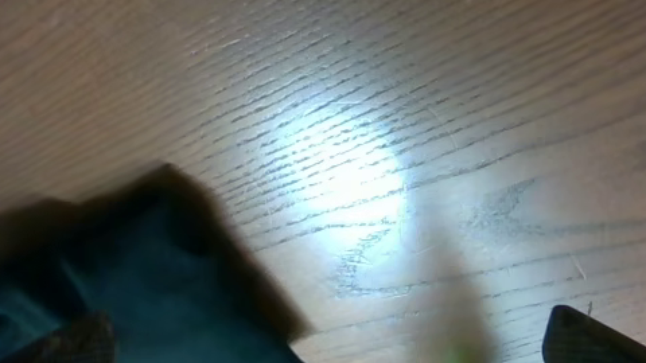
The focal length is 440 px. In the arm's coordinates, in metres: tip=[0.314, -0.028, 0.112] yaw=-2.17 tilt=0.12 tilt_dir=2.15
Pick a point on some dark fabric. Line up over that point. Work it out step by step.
Dark fabric: pixel (139, 268)
Where the gripper would land: (339, 120)
Offset right in the image: about -0.099 m
Offset up in the image: about -0.073 m
Image right, in the arm's axes = (cos(yaw), sin(yaw)) = (cos(-2.17), sin(-2.17)) = (-0.564, -0.826)
Image up, in the arm's axes = (-sin(yaw), cos(yaw)) = (0.826, -0.564)
Move = offset right * image right + offset up * image up = -0.099 * (-0.564, -0.826) + (-0.073) * (0.826, -0.564) = (-0.004, 0.123) m
New position = tip + move = (0.314, -0.028) + (-0.004, 0.123) = (0.310, 0.095) m
Distance to move = sqrt((-0.004)^2 + 0.123^2) = 0.123 m
Lined up before moving (within 0.02 m)? 0.123 >= 0.02, so no
